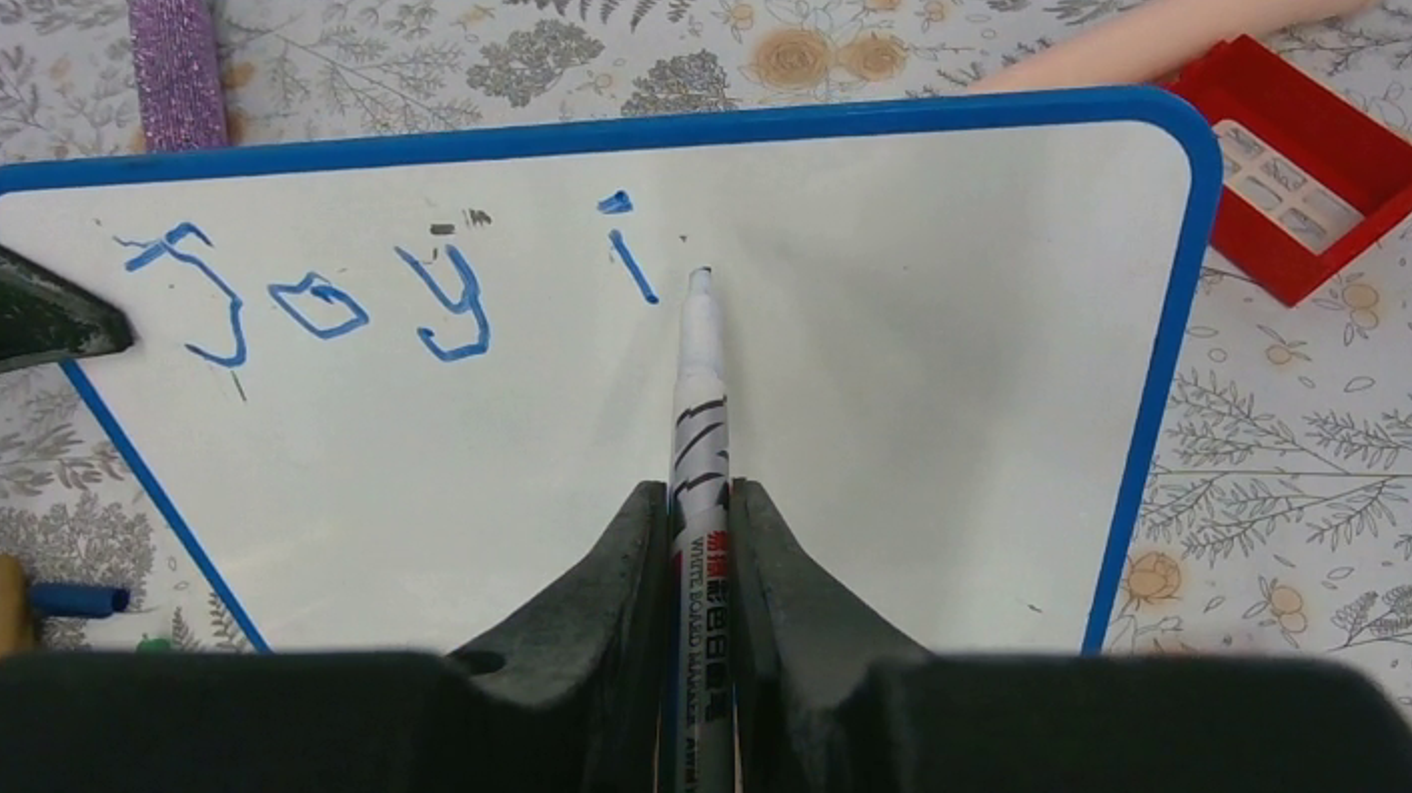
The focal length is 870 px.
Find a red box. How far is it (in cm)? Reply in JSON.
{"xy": [1352, 111], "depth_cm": 33.8}
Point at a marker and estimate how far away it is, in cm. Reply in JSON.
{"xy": [701, 407], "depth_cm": 15.0}
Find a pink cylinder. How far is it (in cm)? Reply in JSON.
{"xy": [1208, 7], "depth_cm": 36.5}
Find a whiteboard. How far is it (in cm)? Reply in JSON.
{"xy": [888, 427], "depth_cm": 22.5}
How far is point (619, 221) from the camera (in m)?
0.197
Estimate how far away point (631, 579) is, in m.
0.100
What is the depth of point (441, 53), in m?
0.477
